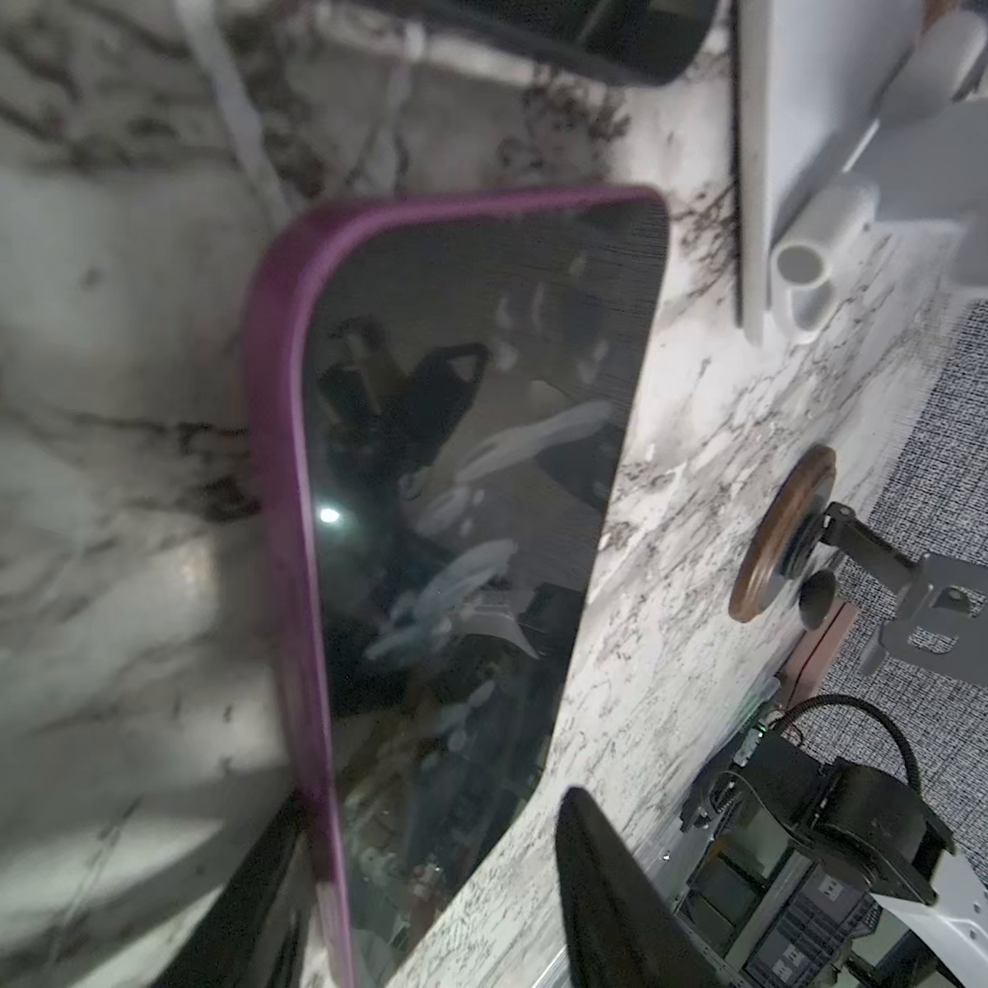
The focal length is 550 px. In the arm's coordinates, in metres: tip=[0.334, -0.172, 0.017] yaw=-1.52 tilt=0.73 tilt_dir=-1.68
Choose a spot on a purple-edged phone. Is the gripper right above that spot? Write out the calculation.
Purple-edged phone: at (447, 323)
Going straight down, the gripper lands at: (408, 805)
Gap right in the picture ≈ 0.008 m
Gap up in the picture ≈ 0.077 m
Picture right, in the arm's axes = (cos(yaw), sin(yaw)) = (cos(-1.52), sin(-1.52)) = (0.051, -0.999)
Picture up, in the arm's axes = (-sin(yaw), cos(yaw)) = (0.999, 0.051)
Move = gap right × picture right + gap up × picture up = 0.008 × (0.051, -0.999) + 0.077 × (0.999, 0.051) = (0.077, -0.004) m
New position = tip + move = (0.334, -0.172) + (0.077, -0.004) = (0.411, -0.176) m
Distance to move = √(0.077² + (-0.004)²) = 0.077 m
Lined up (within 0.02 m)? 0.077 ≥ 0.02, so no
